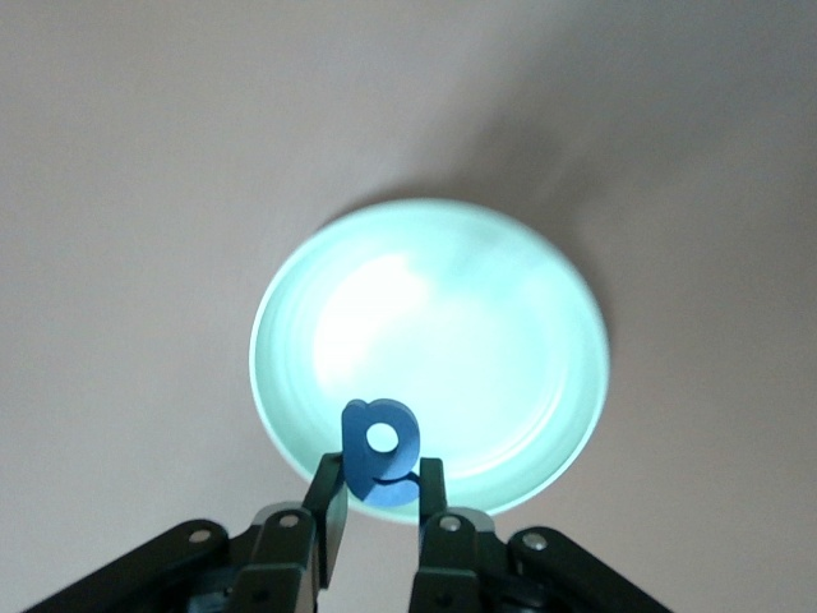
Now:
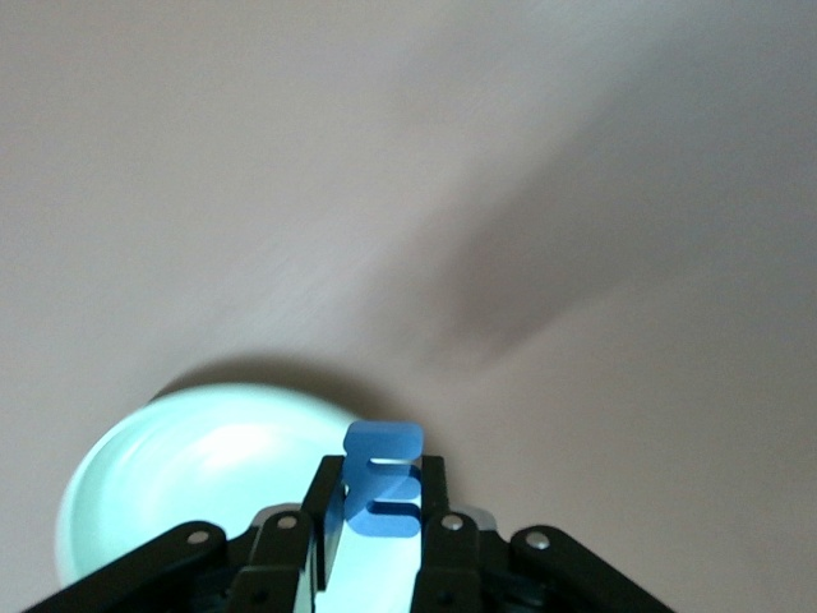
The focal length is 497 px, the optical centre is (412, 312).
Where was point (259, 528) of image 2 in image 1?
on the gripper
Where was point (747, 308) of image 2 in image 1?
out of view
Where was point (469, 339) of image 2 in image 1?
[596, 135]
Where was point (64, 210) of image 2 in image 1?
[202, 76]
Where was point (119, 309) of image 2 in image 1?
[263, 166]
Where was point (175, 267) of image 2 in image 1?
[311, 114]
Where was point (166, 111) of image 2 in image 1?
out of view
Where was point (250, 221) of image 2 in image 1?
[377, 53]
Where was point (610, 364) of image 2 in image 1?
[738, 137]
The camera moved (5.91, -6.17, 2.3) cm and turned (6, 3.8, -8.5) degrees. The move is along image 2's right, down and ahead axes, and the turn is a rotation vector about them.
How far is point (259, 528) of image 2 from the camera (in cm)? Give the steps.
In image 1: it moves with the camera, so can't triangulate
Estimated depth ≈ 12.1 cm
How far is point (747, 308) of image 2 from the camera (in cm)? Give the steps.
In image 1: out of view, so can't triangulate
Estimated depth ≈ 22.7 cm
